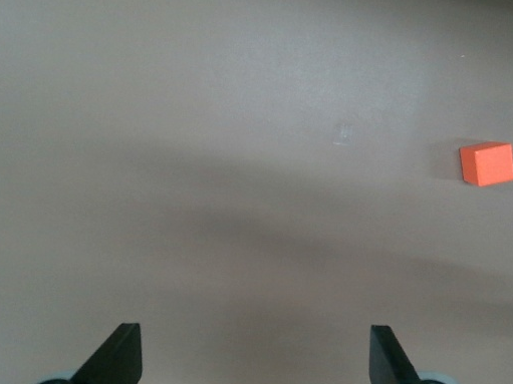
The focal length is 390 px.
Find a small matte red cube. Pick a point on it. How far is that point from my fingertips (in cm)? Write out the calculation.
Where the fingertips would meet: at (256, 333), depth: about 16.4 cm
Small matte red cube: at (489, 161), depth: about 50.6 cm
Forward = object depth - fingertip depth = 50.6 - 16.4 = 34.2 cm
Right of the fingertips: about 28.3 cm
Down from the fingertips: about -9.5 cm
Total distance = sqrt(forward^2 + right^2 + down^2) = sqrt(34.2^2 + 28.3^2 + (-9.5)^2) = 45.4 cm
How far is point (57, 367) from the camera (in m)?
0.63
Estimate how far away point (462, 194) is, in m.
0.56
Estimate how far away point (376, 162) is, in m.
0.56
